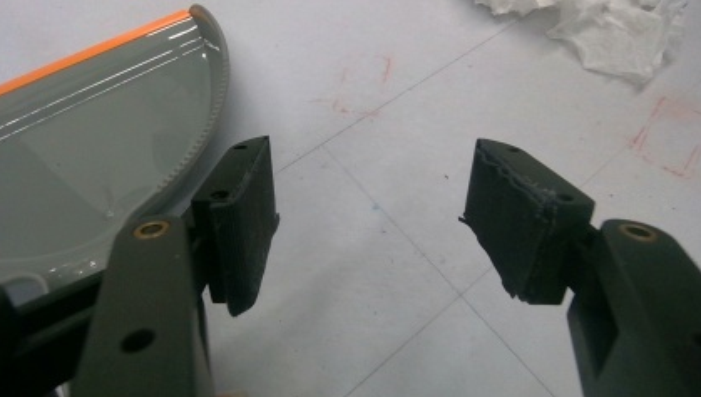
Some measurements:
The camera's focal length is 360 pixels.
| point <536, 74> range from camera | 7.7 inches. |
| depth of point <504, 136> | 7.0 inches. |
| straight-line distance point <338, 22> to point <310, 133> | 3.3 inches. |
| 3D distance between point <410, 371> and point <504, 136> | 4.6 inches. |
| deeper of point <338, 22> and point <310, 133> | Point <338, 22>. |
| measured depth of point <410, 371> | 5.1 inches. |
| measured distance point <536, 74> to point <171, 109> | 7.7 inches. |
